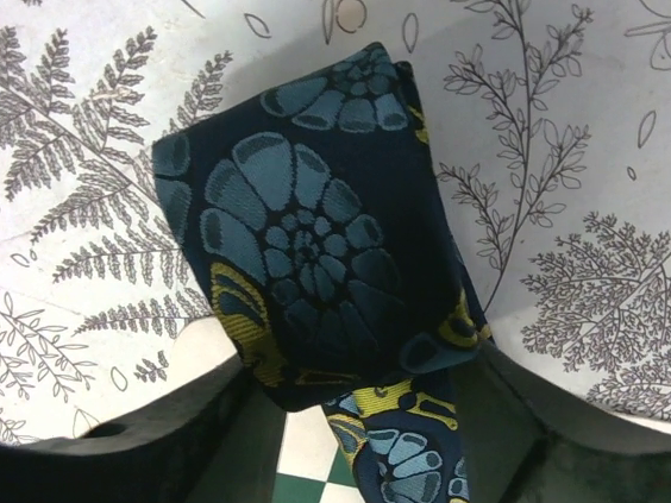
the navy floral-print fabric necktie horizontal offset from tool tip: Left by 0.011 metres.
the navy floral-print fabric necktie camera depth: 0.086 metres.
